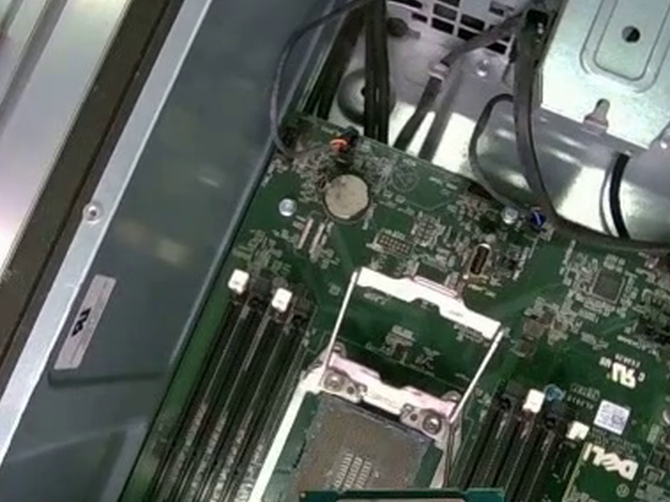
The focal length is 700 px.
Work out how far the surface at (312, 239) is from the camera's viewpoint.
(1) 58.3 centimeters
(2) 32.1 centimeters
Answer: 2
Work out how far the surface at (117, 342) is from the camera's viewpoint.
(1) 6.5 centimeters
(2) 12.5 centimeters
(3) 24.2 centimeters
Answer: 3
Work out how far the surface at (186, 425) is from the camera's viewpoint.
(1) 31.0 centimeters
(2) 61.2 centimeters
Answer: 1
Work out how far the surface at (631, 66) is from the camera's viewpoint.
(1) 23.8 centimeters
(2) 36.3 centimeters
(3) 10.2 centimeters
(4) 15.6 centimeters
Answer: 1
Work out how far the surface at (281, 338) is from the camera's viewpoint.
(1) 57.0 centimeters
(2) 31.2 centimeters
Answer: 2
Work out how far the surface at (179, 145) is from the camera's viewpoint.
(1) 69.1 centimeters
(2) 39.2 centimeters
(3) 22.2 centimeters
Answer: 3
